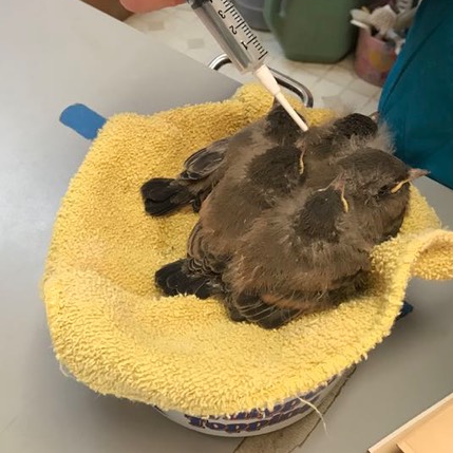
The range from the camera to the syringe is 55.8 cm.
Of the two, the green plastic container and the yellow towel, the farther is the green plastic container.
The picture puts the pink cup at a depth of 127.2 cm.
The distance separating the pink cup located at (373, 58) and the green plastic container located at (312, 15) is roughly 8.9 cm.
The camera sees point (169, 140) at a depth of 61.4 cm.
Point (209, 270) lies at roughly 55.1 cm from the camera.
